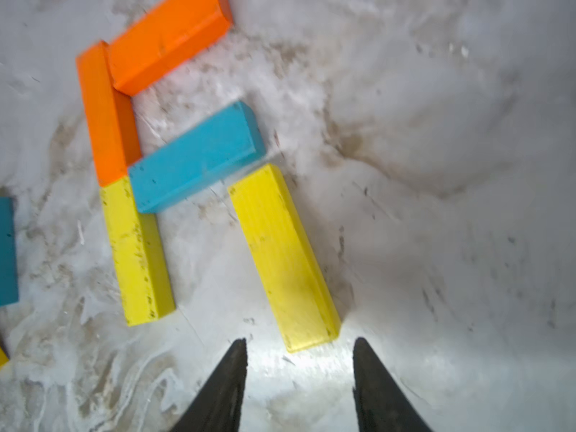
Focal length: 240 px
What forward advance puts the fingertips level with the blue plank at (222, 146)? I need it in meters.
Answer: Still 0.073 m.
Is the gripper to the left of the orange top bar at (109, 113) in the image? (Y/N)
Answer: N
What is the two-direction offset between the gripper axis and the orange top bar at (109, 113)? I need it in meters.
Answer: It's 0.129 m to the left and 0.072 m up in the gripper's frame.
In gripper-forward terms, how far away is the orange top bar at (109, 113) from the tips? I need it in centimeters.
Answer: That'd be 10.8 cm.
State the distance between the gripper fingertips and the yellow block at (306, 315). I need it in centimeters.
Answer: It measures 2.6 cm.
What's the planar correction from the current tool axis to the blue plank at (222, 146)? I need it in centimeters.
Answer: To center the blue plank at (222, 146) on the tool axis, the gripper moves 4.4 cm to the left and 5.9 cm up.
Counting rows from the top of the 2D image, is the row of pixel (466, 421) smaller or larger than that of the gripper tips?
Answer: The row number is larger for pixel (466, 421).
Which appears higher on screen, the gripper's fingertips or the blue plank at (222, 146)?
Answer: The blue plank at (222, 146) is higher in the image.
